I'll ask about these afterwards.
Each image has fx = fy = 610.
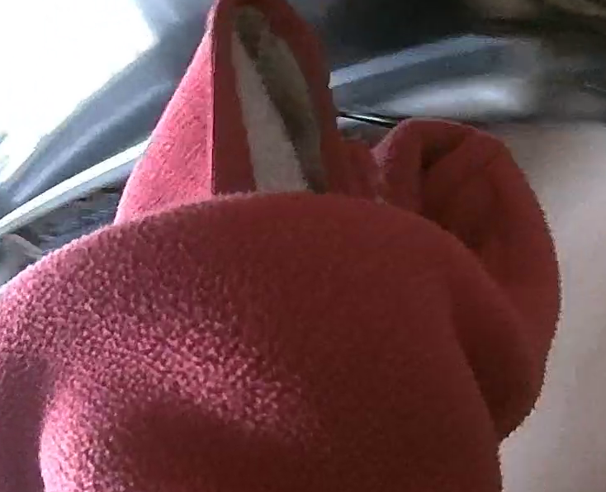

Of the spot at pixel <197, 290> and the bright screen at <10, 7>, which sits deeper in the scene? The bright screen at <10, 7>.
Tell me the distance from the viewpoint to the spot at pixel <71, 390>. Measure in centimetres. 8.2 centimeters.
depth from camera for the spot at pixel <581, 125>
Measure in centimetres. 31.0 centimeters.
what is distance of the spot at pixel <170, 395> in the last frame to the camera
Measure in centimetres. 7.8 centimeters.
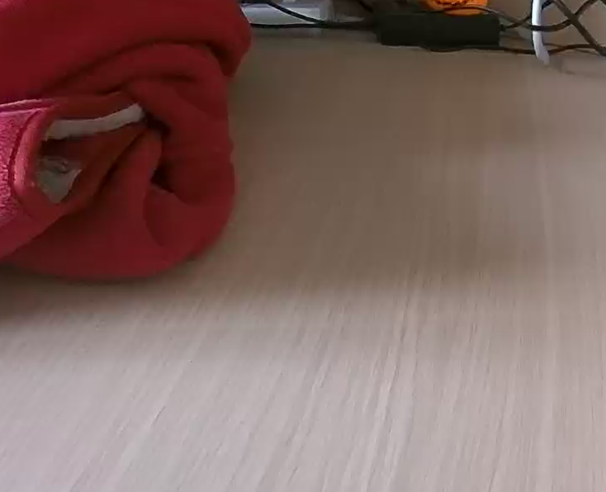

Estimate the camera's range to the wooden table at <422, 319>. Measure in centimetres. 24.0 centimeters.
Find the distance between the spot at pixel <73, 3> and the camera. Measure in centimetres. 28.5 centimeters.
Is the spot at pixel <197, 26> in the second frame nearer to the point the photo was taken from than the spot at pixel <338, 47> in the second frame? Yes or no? Yes.
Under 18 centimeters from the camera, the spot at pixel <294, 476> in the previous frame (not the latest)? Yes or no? Yes.
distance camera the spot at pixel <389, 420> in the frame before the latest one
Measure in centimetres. 7.8 centimeters.
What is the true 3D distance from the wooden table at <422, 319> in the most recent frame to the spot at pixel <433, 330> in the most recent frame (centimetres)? 0.7 centimeters.
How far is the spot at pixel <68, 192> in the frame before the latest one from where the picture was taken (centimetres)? 47.1 centimeters.
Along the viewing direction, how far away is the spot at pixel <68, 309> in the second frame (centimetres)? 25.2 centimeters.
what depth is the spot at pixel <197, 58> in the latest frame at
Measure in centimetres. 32.0 centimeters.
